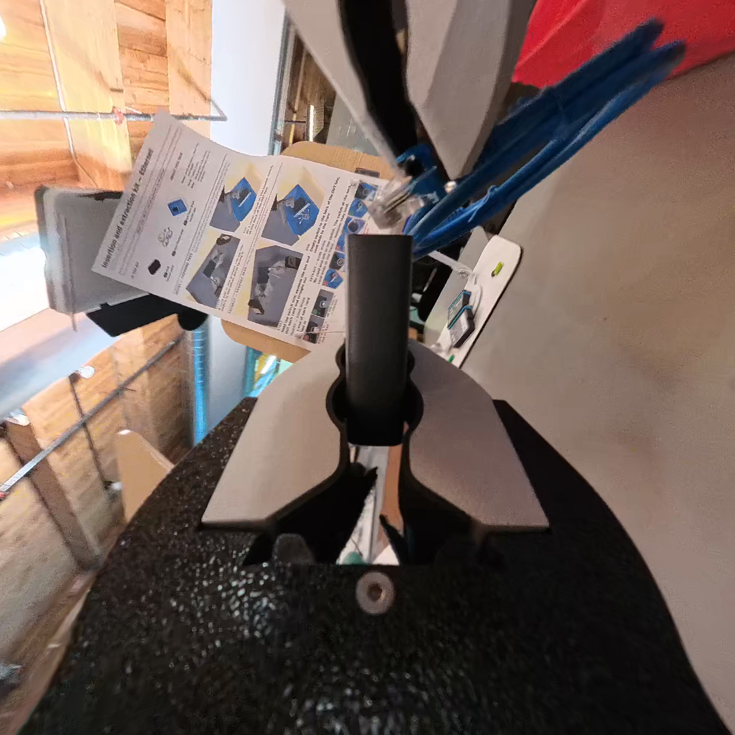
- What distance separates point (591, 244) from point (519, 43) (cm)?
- 26.3 cm
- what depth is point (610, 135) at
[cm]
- 30.0 cm
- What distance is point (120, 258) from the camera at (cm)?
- 52.3 cm
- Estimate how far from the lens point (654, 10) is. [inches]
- 6.9 in
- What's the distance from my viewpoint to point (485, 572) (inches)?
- 2.1 in
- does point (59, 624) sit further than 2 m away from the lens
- yes
